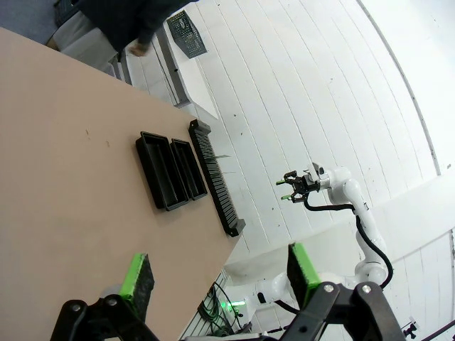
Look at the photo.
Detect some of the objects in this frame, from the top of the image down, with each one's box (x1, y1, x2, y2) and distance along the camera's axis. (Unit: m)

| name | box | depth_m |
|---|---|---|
| dark perforated basket | [167, 11, 207, 58] | 1.362 |
| black slotted rack | [188, 119, 245, 237] | 1.026 |
| black plastic tray | [136, 131, 188, 211] | 0.640 |
| black plastic tray | [171, 139, 208, 200] | 0.799 |

